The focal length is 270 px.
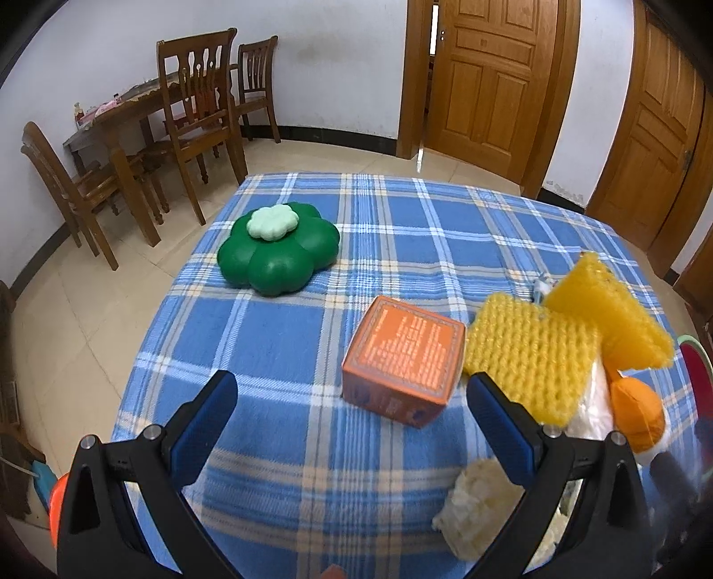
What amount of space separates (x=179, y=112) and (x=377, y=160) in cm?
126.2

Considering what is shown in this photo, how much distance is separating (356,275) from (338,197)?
0.384 ft

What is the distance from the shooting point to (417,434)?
131 millimetres

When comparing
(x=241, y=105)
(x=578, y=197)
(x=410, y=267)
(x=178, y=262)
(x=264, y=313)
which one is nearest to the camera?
(x=264, y=313)

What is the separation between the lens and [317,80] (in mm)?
1483

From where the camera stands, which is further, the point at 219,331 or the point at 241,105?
the point at 241,105

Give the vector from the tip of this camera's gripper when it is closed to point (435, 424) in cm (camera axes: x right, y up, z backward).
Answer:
(4.6, -3.7, -0.4)

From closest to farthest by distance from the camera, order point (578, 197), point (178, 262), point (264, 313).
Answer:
point (264, 313) → point (178, 262) → point (578, 197)

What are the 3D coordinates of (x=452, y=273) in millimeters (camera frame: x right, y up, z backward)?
(78, 17, -207)

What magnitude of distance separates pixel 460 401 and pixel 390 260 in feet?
0.396

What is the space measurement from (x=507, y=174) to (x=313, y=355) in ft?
6.605

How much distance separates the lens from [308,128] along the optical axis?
181.7cm

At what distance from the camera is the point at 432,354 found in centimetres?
11.4

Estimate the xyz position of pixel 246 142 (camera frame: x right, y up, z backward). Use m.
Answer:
(-0.937, 1.323, -1.997)

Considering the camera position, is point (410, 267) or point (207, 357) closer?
point (207, 357)

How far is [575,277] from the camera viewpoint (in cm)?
10.7

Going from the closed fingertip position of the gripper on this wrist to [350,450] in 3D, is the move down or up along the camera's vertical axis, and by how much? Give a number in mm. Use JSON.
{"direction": "down", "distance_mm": 47}

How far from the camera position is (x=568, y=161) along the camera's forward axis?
3.664 ft

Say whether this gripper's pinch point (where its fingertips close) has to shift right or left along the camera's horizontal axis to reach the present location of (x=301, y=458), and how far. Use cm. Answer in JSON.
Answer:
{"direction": "left", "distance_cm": 2.7}

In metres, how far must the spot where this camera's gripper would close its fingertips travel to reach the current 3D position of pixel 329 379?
0.029

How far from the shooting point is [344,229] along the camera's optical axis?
0.793 ft

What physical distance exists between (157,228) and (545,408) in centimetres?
167.8

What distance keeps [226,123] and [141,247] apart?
30.93 inches

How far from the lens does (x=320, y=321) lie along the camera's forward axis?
0.583 feet

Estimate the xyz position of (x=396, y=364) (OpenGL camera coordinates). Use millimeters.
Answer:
(18, -30, -111)

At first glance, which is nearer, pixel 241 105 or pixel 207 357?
pixel 207 357

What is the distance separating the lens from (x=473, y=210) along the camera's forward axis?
271mm
